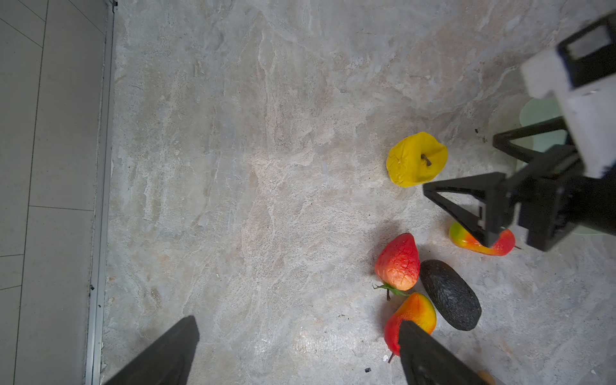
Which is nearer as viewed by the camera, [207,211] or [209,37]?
[207,211]

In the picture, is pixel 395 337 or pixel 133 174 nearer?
pixel 395 337

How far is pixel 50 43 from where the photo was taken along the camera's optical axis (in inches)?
11.92

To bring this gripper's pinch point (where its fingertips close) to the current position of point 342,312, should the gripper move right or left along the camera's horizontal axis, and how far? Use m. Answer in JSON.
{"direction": "right", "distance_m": 0.063}

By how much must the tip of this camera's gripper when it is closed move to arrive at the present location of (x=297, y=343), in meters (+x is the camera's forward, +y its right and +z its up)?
(0.216, -0.002, -0.141)

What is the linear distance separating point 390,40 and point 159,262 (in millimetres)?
483

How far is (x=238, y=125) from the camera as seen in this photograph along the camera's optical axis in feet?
1.096

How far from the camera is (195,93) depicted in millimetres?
337

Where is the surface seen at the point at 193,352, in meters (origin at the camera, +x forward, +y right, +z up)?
(0.087, -0.043, -0.058)

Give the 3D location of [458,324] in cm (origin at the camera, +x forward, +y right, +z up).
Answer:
(28.0, 20.6, -15.2)

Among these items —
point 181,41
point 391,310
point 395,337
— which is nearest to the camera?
point 395,337

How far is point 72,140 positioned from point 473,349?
2.181 feet

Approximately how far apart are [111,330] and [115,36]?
423mm

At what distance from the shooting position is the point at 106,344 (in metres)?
0.309

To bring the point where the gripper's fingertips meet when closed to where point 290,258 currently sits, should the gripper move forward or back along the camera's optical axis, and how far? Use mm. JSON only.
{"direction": "forward", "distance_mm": 226}

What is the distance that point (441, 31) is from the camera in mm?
353

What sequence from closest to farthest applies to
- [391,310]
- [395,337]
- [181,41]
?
[395,337] → [391,310] → [181,41]

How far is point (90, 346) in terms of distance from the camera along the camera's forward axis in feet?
1.080

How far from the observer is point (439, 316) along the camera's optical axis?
1.046ft

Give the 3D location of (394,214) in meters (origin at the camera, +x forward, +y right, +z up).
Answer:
(0.328, 0.144, -0.021)

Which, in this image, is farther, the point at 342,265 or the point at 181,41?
the point at 181,41

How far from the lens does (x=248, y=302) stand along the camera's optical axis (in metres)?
0.314

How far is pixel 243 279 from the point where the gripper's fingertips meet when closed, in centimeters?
24.3

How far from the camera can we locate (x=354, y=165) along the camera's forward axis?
1.092ft

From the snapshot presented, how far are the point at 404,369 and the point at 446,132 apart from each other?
0.355 m

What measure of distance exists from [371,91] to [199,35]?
28.8cm

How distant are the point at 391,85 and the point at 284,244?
0.951 feet
